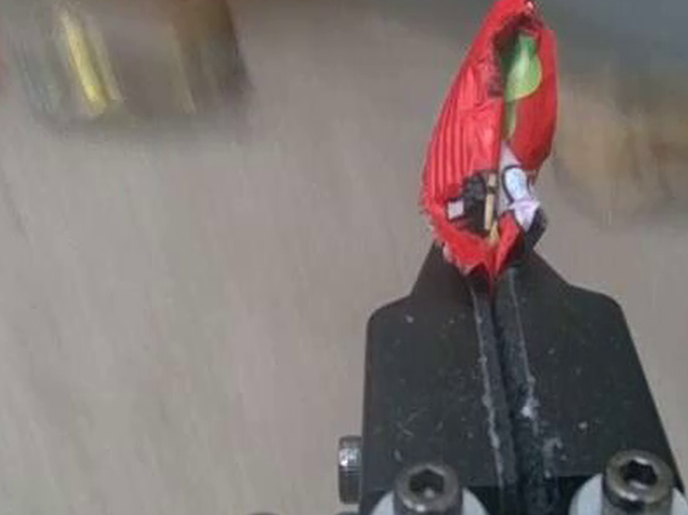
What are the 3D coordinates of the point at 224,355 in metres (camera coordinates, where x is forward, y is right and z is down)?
(0.545, -0.075, 0.047)

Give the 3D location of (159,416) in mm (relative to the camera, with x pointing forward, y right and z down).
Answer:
(500, -106, 69)

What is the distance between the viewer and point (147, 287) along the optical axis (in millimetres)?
577

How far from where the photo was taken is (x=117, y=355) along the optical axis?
52.8 centimetres

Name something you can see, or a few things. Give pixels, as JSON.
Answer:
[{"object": "small red crumpled wrapper", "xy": [493, 138]}]

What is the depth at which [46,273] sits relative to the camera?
1.865 feet

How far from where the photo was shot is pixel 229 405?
0.517 metres

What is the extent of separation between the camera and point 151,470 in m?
0.472

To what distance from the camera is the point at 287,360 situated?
1.814 ft

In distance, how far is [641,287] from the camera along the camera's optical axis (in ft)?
2.245

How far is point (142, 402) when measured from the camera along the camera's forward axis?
1.653 feet
